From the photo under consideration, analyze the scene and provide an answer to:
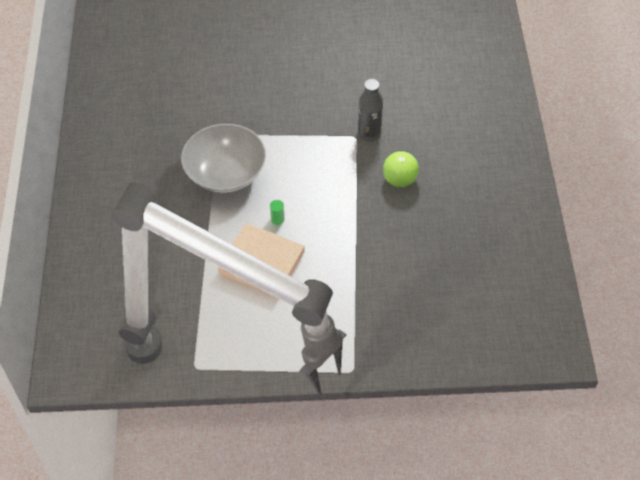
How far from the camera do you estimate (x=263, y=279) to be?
174.7 centimetres

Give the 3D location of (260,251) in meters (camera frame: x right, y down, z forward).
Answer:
(-0.124, 0.024, 2.256)

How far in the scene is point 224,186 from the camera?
238.0 cm

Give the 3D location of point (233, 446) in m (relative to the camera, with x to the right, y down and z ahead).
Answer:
(-0.243, 0.580, 3.038)

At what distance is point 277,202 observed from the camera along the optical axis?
2.30 metres

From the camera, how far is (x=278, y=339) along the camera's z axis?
216.3cm

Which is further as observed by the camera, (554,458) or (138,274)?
(554,458)

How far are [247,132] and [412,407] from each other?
1.09 metres

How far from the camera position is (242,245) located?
226.6 centimetres

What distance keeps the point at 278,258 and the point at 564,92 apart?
1.90m

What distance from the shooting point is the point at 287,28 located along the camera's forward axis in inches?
105.10

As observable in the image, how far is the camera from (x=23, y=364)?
6.816 feet

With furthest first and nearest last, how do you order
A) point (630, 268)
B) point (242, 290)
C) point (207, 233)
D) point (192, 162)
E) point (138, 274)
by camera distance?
point (630, 268) > point (192, 162) > point (242, 290) > point (138, 274) > point (207, 233)

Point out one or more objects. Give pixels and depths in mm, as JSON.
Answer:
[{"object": "bottle", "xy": [370, 112], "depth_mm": 2379}]

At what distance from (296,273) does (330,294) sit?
1.581 ft

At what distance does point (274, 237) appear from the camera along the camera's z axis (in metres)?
2.28

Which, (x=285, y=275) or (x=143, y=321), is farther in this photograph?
(x=143, y=321)

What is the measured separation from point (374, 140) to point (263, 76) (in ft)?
1.07
